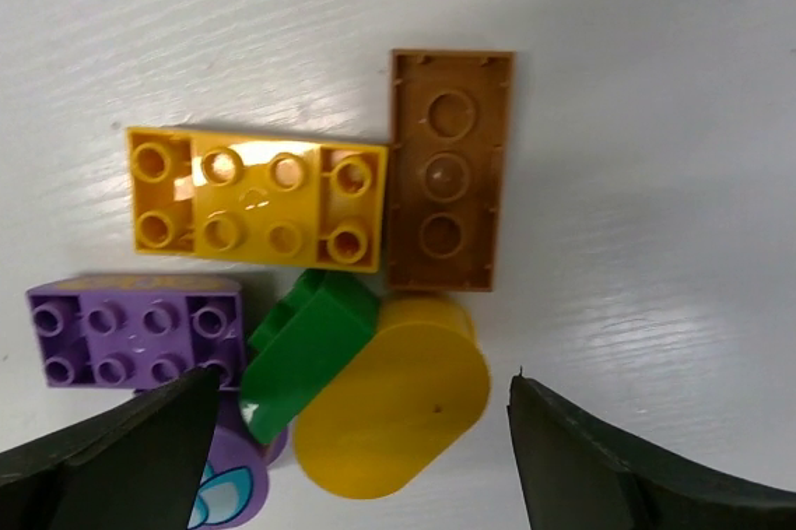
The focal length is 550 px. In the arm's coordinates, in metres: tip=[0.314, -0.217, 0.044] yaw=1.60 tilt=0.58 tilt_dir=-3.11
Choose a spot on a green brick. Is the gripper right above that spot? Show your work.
Green brick: pixel (321, 323)
Where the gripper would land: (359, 385)
Offset right in the image ≈ -0.010 m
Offset up in the image ≈ 0.018 m
Image right, in the arm's axes = (cos(yaw), sin(yaw)) = (cos(1.60), sin(1.60)) = (-0.029, 1.000)
Image up, in the arm's axes = (-sin(yaw), cos(yaw)) = (-1.000, -0.029)
Move = offset right * image right + offset up * image up = -0.010 * (-0.029, 1.000) + 0.018 * (-1.000, -0.029) = (-0.018, -0.011) m
Goal = tip + move = (0.314, -0.217) + (-0.018, -0.011) = (0.296, -0.228) m
Length of the move = sqrt((-0.018)^2 + (-0.011)^2) = 0.021 m
Lined up (within 0.02 m)? 0.021 >= 0.02, so no
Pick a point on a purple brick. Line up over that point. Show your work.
Purple brick: pixel (112, 330)
Where the gripper would land: (359, 385)
Offset right in the image ≈ -0.072 m
Offset up in the image ≈ 0.012 m
Image right, in the arm's axes = (cos(yaw), sin(yaw)) = (cos(1.60), sin(1.60)) = (-0.029, 1.000)
Image up, in the arm's axes = (-sin(yaw), cos(yaw)) = (-1.000, -0.029)
Move = offset right * image right + offset up * image up = -0.072 * (-0.029, 1.000) + 0.012 * (-1.000, -0.029) = (-0.010, -0.072) m
Goal = tip + move = (0.314, -0.217) + (-0.010, -0.072) = (0.304, -0.289) m
Length of the move = sqrt((-0.010)^2 + (-0.072)^2) = 0.073 m
Lined up before moving (within 0.02 m)? 0.073 >= 0.02, so no
